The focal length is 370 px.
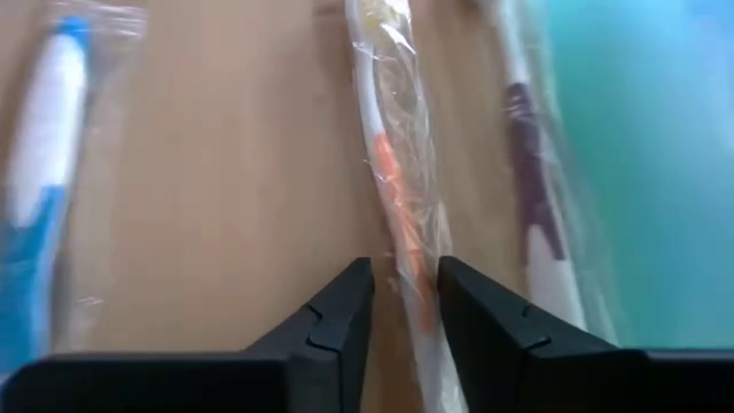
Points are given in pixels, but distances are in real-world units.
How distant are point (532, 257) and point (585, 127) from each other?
1.75 inches

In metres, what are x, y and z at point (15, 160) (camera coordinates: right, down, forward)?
(-0.094, -0.012, 0.096)

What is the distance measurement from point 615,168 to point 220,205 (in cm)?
11.5

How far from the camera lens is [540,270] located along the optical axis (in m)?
0.10

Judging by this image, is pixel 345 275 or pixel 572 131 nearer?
pixel 345 275

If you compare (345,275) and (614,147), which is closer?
(345,275)

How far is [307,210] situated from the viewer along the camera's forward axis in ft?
0.34

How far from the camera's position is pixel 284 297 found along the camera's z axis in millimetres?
99

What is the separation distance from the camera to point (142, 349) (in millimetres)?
93

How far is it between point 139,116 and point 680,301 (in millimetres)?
166

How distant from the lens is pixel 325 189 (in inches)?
4.05

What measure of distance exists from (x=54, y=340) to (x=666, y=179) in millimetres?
175

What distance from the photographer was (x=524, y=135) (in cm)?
10.9

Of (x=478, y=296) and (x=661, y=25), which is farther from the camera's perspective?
(x=661, y=25)

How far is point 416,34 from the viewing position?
0.11 meters

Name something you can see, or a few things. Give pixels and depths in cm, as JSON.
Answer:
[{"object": "orange-marked wrapped toothbrush", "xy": [396, 172], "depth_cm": 10.0}]

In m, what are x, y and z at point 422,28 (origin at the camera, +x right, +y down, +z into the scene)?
(0.015, -0.055, 0.115)

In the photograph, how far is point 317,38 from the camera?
11.8cm
